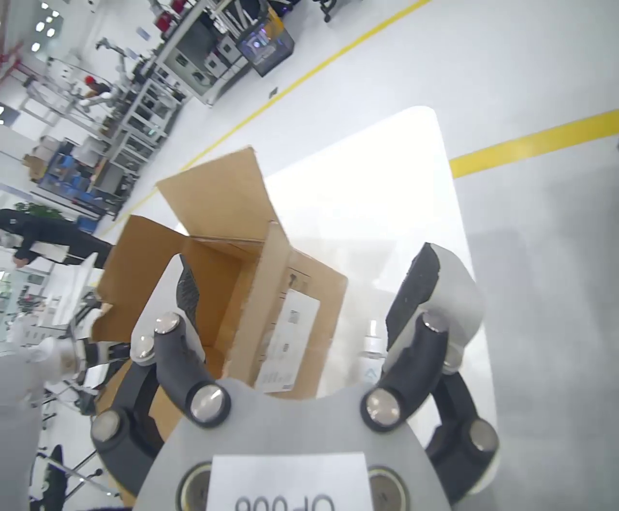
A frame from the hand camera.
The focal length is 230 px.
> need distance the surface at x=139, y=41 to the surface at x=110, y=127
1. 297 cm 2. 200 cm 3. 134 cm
2
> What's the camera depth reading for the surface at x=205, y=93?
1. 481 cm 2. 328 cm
2
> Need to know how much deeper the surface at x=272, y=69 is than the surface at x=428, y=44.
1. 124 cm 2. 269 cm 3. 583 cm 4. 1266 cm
1
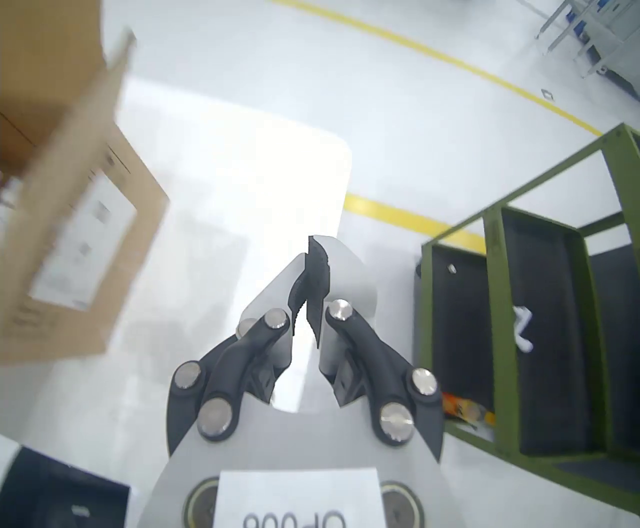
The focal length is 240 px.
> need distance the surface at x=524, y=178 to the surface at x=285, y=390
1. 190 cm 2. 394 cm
1
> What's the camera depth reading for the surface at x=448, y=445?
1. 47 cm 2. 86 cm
2
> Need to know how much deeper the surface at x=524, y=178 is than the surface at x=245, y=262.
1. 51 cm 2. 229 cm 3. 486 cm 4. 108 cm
4
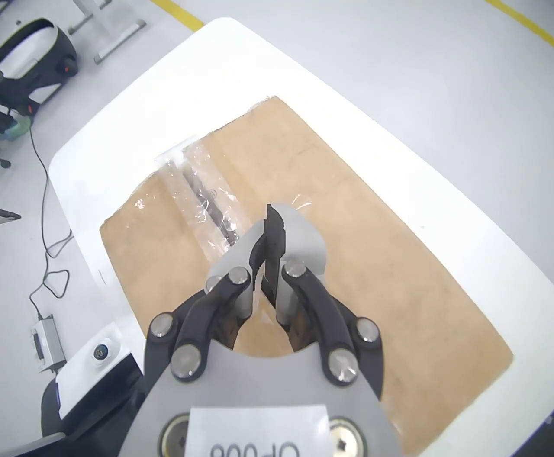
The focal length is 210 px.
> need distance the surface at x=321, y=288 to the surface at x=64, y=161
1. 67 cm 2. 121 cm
1
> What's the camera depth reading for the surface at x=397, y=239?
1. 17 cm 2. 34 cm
1
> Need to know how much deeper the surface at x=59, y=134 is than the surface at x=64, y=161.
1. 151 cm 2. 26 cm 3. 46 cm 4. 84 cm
4
